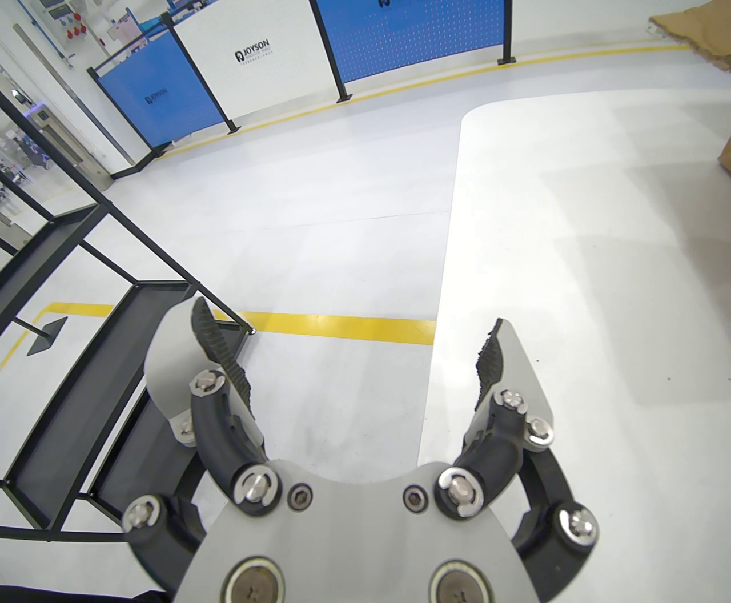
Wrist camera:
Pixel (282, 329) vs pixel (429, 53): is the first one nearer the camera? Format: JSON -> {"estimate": true}
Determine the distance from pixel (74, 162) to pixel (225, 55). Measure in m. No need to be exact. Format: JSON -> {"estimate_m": 2.4}
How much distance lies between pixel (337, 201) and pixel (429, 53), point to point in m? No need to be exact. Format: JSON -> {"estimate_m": 1.7}
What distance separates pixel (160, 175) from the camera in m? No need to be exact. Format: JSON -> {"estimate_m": 2.8}
